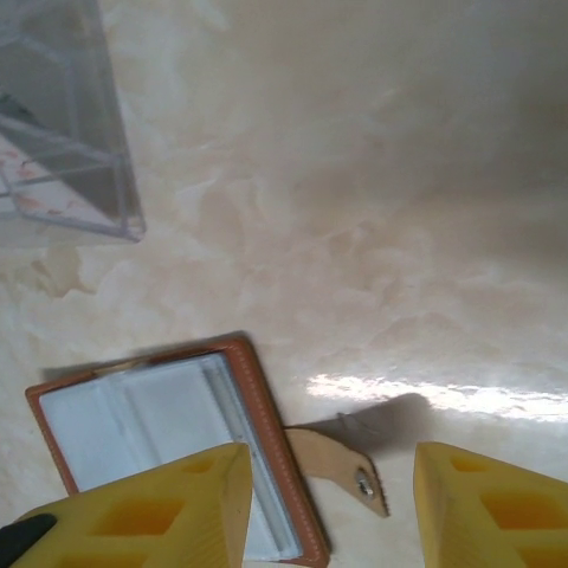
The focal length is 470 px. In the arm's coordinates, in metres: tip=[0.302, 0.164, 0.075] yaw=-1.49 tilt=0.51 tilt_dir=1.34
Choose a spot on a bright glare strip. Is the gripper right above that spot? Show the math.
Bright glare strip: pixel (541, 407)
Going straight down, the gripper lands at: (428, 344)
Gap right in the picture ≈ 0.036 m
Gap up in the picture ≈ -0.014 m
Picture right, in the arm's axes = (cos(yaw), sin(yaw)) = (cos(-1.49), sin(-1.49)) = (0.081, -0.997)
Picture up, in the arm's axes = (-sin(yaw), cos(yaw)) = (0.997, 0.081)
Move = gap right · picture right + gap up · picture up = 0.036 · (0.081, -0.997) + (-0.014) · (0.997, 0.081) = (-0.011, -0.037) m
New position = tip + move = (0.302, 0.164) + (-0.011, -0.037) = (0.291, 0.127) m
Length of the move = √((-0.011)² + (-0.037)²) = 0.039 m
Lined up (within 0.02 m)? 0.039 ≥ 0.02, so no
